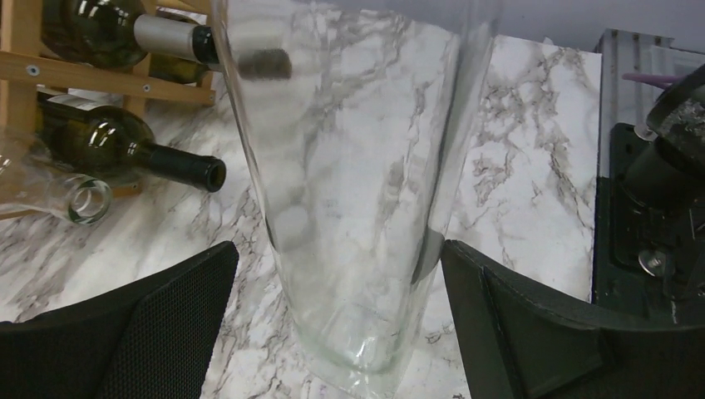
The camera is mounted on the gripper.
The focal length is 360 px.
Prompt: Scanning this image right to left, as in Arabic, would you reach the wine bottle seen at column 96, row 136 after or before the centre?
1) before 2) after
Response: 2) after

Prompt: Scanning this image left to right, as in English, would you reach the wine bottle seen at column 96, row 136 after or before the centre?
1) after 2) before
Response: 2) before

